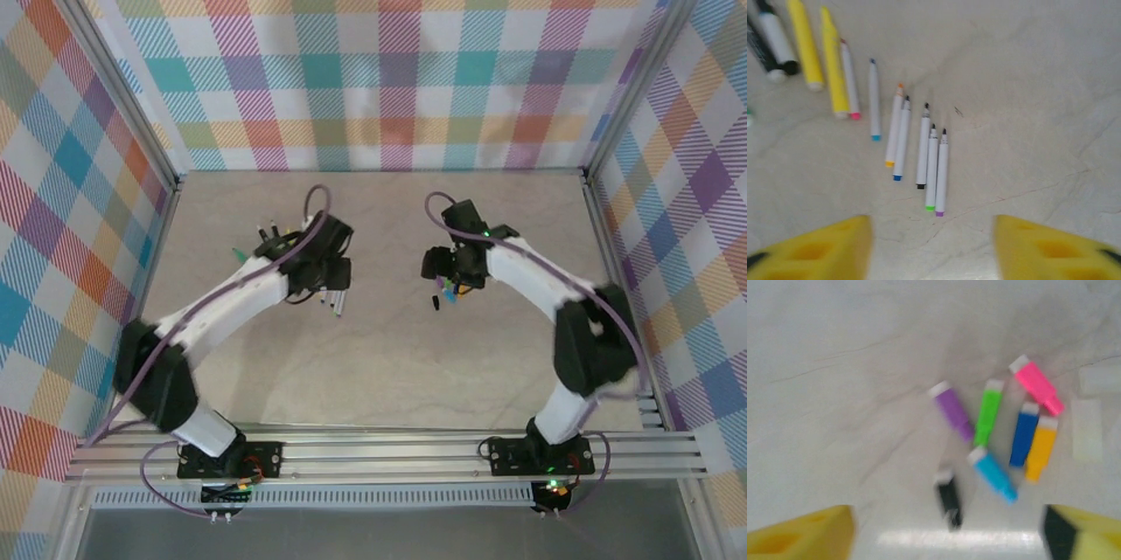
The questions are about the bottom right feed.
<question>Give me the fingertip distance to the loose pen caps at pixel (988, 424). (in millimetres)</question>
<answer>77</answer>
<question>Is the light-blue cap at pixel (993, 474) positioned to the left or right of the gripper in this frame?</question>
<answer>right</answer>
<question>To aim at the pink cap at pixel (1036, 385), where should the TCP go, across and up or down, in millimetres? Use signs: + is left and down.</question>
<answer>-52, -29</answer>
<question>I need the offset from my fingertips to the dark-blue cap at pixel (1023, 433) along my own left/right, up/down and forward/back axes. (in millimetres) Use signs: + is left and down and forward.</question>
<answer>-46, -1, +66</answer>
<question>Required end-effector translation to the green cap at pixel (987, 406), in millimetres? Use signs: + is left and down and forward.</question>
<answer>-25, -15, +75</answer>
<question>How far is the purple cap at pixel (953, 410) from the end of the gripper fingers, in millimetres?</question>
<answer>85</answer>
